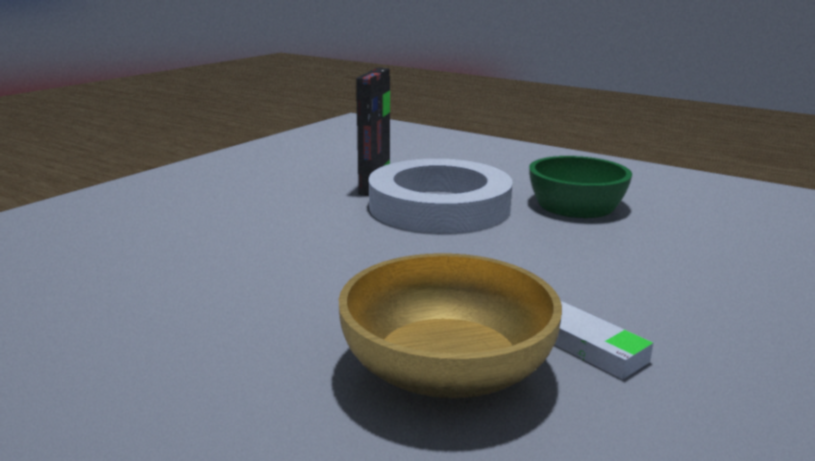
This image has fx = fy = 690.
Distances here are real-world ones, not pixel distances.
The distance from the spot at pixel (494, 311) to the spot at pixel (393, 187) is 7.4 inches.
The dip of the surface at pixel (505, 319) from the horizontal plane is 44°.
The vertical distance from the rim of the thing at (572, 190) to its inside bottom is 1.1 inches.
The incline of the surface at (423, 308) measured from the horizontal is 41°.
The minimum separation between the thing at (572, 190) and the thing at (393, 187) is 0.6 inches.
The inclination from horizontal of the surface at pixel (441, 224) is 90°.
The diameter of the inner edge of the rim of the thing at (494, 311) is 3.9 inches.
